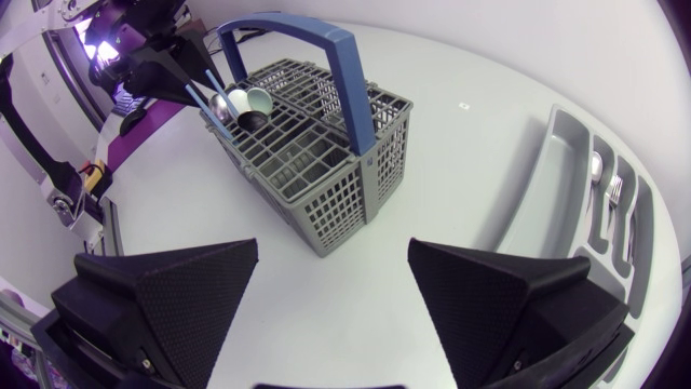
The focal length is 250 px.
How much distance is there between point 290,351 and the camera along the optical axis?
7.99 inches

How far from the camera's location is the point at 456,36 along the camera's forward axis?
1.708 feet

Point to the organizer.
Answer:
(561,172)

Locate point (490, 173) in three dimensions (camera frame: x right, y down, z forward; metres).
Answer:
(0.214, -0.012, 0.290)

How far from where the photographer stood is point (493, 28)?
0.42 metres

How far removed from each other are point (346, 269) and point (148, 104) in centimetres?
89.3

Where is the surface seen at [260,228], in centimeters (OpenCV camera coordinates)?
(-9.5, 5.9, 29.8)

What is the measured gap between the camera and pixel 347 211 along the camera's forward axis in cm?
22.6

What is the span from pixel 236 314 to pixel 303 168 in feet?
0.61

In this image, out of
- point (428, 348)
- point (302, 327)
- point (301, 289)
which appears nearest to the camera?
point (428, 348)

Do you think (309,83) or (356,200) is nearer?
(356,200)

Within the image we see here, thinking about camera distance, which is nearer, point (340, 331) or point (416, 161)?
point (340, 331)

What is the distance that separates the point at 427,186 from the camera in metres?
0.30

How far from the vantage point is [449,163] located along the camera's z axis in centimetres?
31.2

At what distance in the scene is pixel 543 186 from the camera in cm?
25.7

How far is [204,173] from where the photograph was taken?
380mm

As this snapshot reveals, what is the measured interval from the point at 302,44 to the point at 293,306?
69.2 centimetres

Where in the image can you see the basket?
(323, 141)

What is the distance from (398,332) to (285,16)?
0.29m
